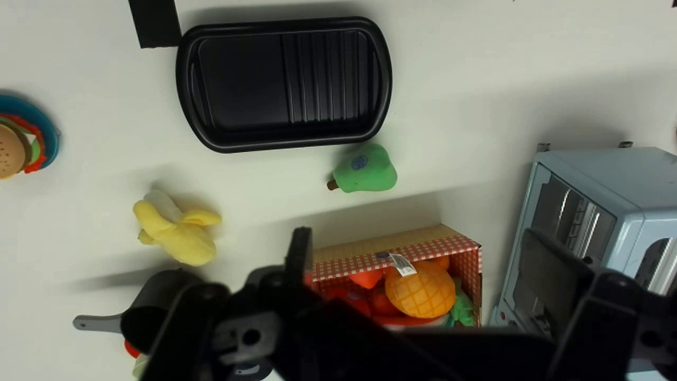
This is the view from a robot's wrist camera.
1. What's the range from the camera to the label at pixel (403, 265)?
0.506 metres, roughly.
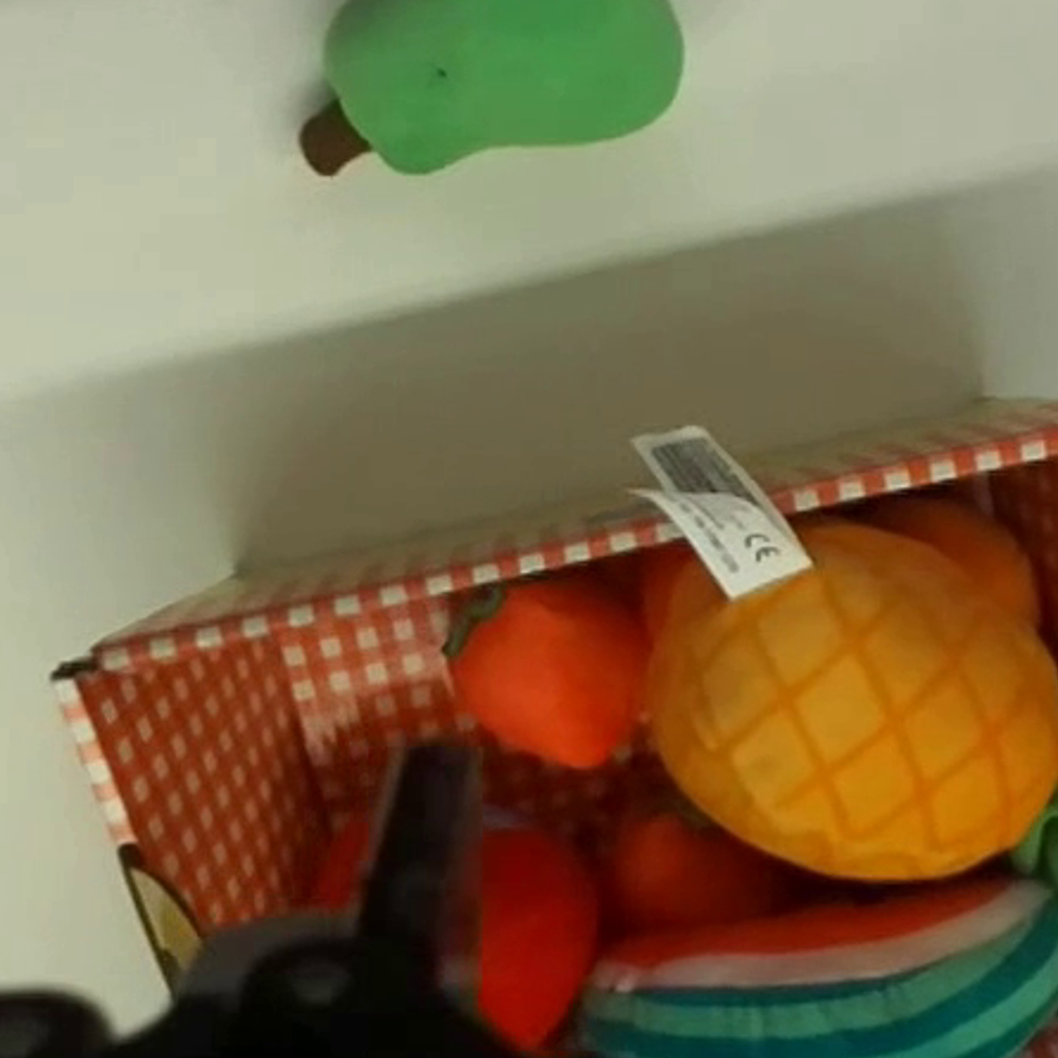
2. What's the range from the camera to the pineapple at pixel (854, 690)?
0.374 metres, roughly.
